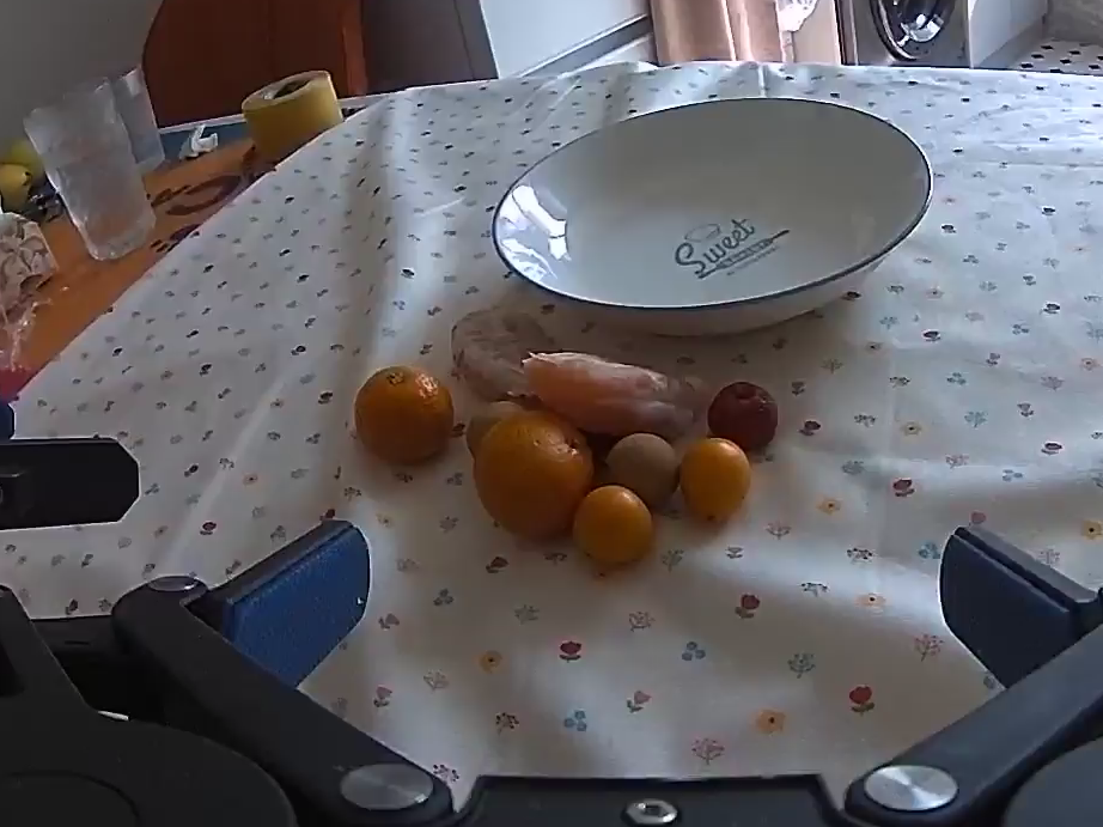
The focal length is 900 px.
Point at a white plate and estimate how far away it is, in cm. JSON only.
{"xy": [733, 213], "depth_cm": 45.5}
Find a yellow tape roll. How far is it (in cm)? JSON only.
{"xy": [288, 110], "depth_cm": 66.6}
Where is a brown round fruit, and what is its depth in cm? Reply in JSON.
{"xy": [741, 413], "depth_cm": 31.5}
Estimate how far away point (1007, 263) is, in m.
0.388
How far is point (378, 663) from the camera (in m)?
0.257
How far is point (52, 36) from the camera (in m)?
1.142
